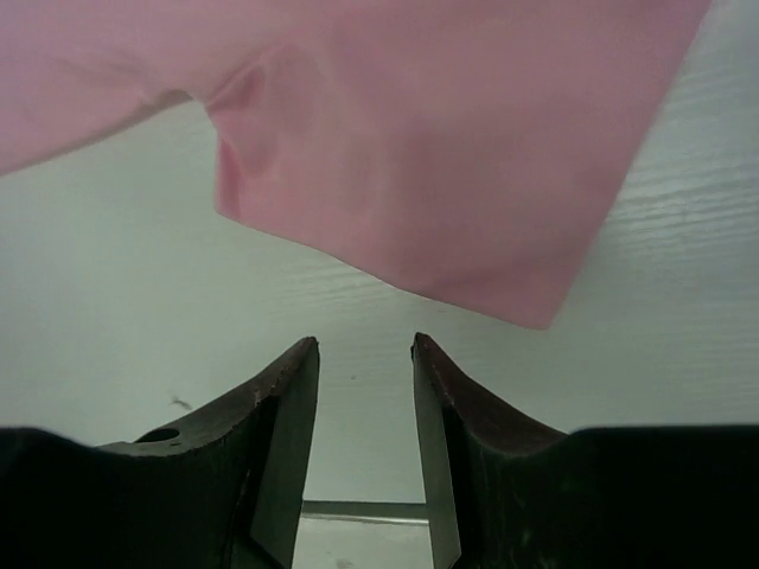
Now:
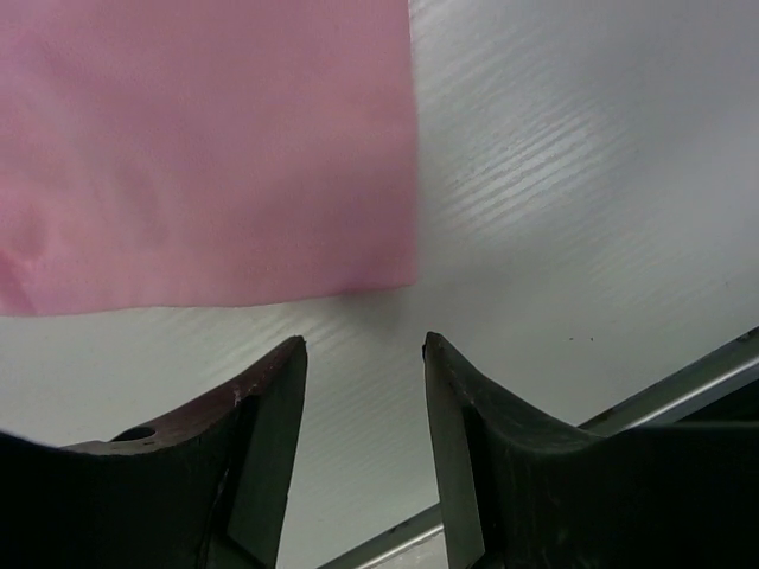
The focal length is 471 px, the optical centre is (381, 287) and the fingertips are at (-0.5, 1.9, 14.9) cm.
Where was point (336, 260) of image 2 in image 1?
[490, 285]
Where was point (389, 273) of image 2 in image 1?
[528, 313]
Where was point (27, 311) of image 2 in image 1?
[235, 215]
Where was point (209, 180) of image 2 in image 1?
[416, 181]
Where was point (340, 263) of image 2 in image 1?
[493, 290]
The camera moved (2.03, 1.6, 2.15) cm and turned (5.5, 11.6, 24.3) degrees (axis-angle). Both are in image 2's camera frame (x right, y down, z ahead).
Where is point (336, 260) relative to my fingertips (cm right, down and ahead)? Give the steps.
Match in image 1: (490, 285)
Lens distortion: small
With the camera's turn undone = (490, 285) rotated by (-5.5, -11.6, -24.3) degrees = (395, 305)
Parallax in x = 395 − 336 = 59 px
Pixels from centre = 395 − 381 = 14 px
Depth = (focal length × move right − pixels from centre × move ahead) ÷ parallax = (471 × 2.03 − 14 × 2.15) ÷ 59 = (956.13 − 30.1) ÷ 59 = 926.03 ÷ 59 = 15.7 cm
Right of the camera = (x − centre x) × depth ÷ focal length = (336 − 381) × 15.7 ÷ 471 = -1.5 cm
Down from the camera = (y − centre y) × depth ÷ focal length = (260 − 287) × 15.7 ÷ 471 = -0.9 cm
Offset = (right, down, depth) − fingertips = (-1.5, -0.9, 15.7) − (-0.5, 1.9, 14.9) = (-1.0, -2.8, 0.8) cm
Between the fingers? no
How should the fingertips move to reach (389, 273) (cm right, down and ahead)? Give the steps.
Match in image 1: (528, 313)
Lens distortion: small
With the camera's turn undone = (528, 313) rotated by (-5.5, -11.6, -24.3) degrees = (438, 314)
Parallax in x = 438 − 389 = 49 px
Pixels from centre = 438 − 381 = 57 px
Depth = (focal length × move right − pixels from centre × move ahead) ÷ parallax = (471 × 2.03 − 57 × 2.15) ÷ 49 = (956.13 − 122.55) ÷ 49 = 833.58 ÷ 49 = 17.0 cm
Right of the camera = (x − centre x) × depth ÷ focal length = (389 − 381) × 17.0 ÷ 471 = 0.3 cm
Down from the camera = (y − centre y) × depth ÷ focal length = (273 − 287) × 17.0 ÷ 471 = -0.5 cm
Offset = (right, down, depth) − fingertips = (0.3, -0.5, 17.0) − (-0.5, 1.9, 14.9) = (0.8, -2.4, 2.1) cm
Between the fingers? no
